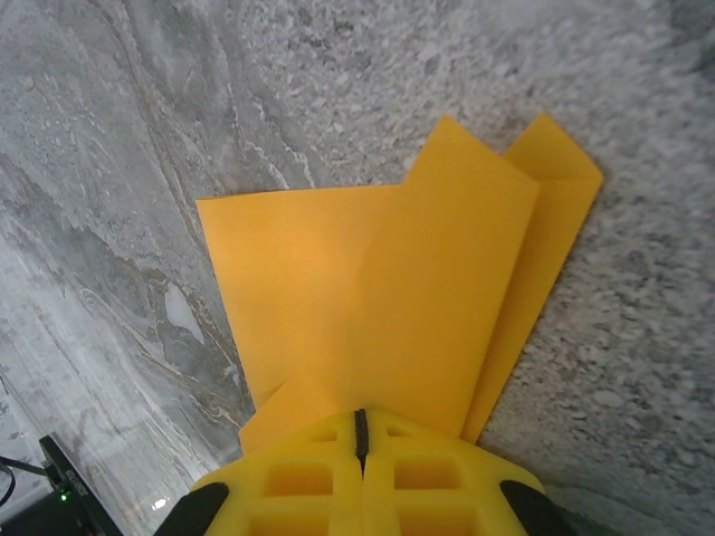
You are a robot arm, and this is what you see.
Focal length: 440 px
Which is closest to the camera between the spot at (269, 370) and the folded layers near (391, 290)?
the folded layers near (391, 290)
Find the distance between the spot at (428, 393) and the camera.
8.0 cm
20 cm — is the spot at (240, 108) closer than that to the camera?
yes
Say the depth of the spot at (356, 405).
9.3 cm
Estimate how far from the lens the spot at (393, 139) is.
6.6 cm
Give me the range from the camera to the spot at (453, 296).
7.0 cm
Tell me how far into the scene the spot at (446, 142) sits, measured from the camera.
6.1 cm
